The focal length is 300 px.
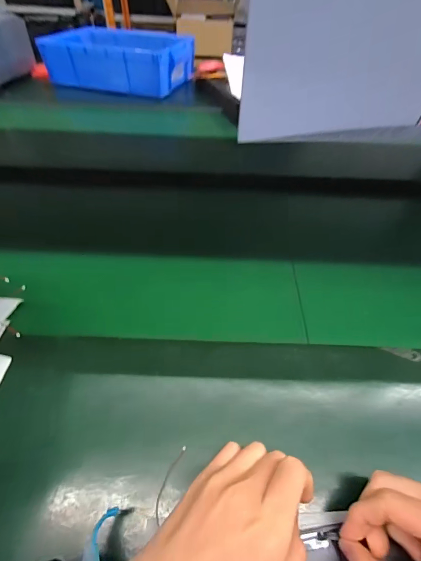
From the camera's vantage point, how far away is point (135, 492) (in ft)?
0.807

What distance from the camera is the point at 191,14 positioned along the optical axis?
6.838ft

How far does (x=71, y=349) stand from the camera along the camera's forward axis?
1.030 feet

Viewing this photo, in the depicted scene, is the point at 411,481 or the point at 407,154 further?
the point at 407,154

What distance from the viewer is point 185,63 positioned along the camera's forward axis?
0.829m

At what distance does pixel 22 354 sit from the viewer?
1.016ft

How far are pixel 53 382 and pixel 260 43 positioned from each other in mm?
578

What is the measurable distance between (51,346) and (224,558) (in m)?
0.242

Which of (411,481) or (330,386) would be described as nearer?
(411,481)

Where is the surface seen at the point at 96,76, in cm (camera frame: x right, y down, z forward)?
(-29.6, -53.0, 77.6)

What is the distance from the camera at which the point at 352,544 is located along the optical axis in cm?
21.1

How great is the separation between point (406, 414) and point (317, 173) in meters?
0.829

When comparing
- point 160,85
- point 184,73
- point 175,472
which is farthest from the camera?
point 184,73

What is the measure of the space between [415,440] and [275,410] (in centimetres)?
12.7

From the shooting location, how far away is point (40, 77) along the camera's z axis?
35.45 inches

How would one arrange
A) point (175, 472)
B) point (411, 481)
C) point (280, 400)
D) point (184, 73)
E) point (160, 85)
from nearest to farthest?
point (411, 481) < point (175, 472) < point (280, 400) < point (160, 85) < point (184, 73)

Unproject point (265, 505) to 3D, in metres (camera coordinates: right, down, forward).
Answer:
(0.035, 0.142, 0.188)

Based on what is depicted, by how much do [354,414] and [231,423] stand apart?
0.118 m

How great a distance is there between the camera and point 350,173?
0.888 meters

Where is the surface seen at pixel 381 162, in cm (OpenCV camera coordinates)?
(47.6, -33.0, 83.1)

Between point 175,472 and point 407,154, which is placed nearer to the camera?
point 175,472

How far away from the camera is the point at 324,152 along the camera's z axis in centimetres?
91.2

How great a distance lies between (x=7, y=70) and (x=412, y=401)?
114.2cm
